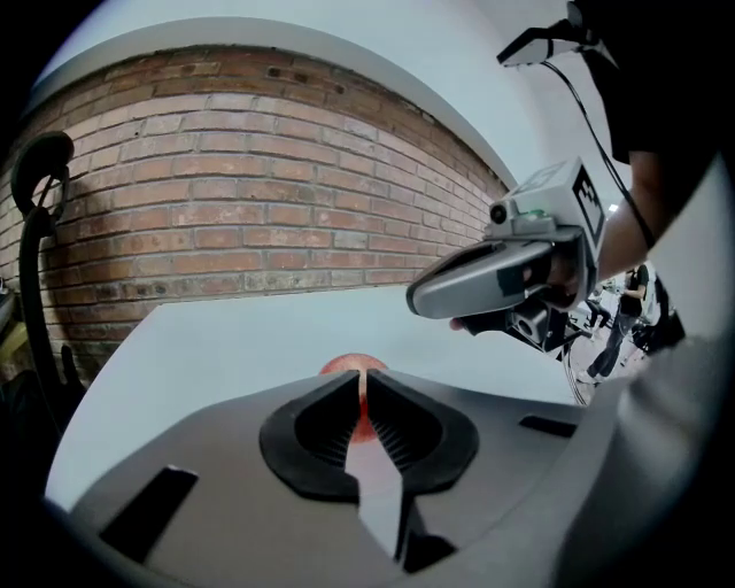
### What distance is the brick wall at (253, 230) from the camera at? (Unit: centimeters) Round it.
I'd estimate 36 centimeters.

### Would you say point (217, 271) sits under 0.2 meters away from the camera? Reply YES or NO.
NO.

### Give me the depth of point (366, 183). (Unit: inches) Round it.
Approximately 18 inches.

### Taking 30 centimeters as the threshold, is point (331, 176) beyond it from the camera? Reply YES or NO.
YES.

